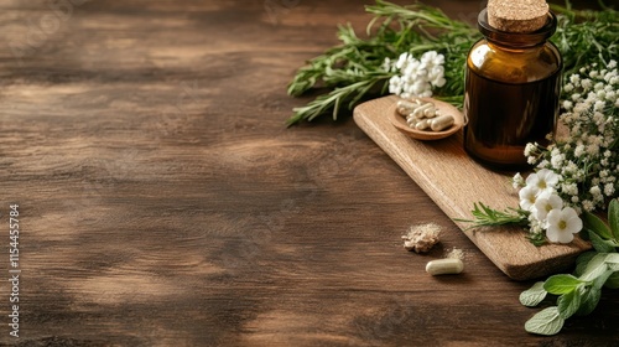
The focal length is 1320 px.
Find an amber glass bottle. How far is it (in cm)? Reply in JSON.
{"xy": [510, 93], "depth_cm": 77.7}
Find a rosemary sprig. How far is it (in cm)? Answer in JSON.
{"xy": [495, 217], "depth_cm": 75.6}
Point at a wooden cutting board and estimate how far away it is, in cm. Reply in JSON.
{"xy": [466, 191], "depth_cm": 78.9}
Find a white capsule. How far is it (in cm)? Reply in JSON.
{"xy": [445, 267], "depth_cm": 74.6}
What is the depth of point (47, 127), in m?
0.892
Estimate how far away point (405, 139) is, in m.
0.841
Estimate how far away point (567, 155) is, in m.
0.768
